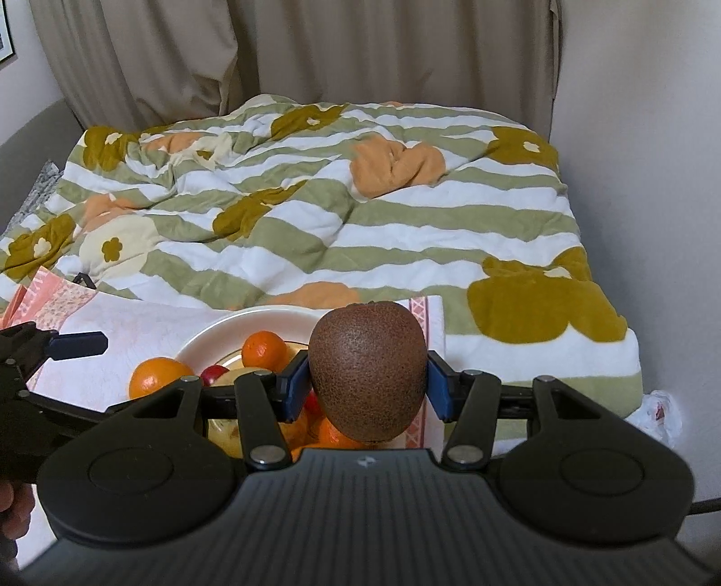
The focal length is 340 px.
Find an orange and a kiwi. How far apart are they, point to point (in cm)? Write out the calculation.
Orange: pixel (153, 373), depth ≈ 19.3 cm
Kiwi: pixel (366, 353), depth ≈ 11.6 cm
Gap across the image ≈ 15.2 cm
Depth gap = 19.3 − 11.6 = 7.7 cm
Straight-line distance = √(gap across the image² + depth gap²) = √(15.2² + 7.7²) = 17.0 cm
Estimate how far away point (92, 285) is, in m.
0.62
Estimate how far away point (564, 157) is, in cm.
89.2
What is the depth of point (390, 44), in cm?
96.3
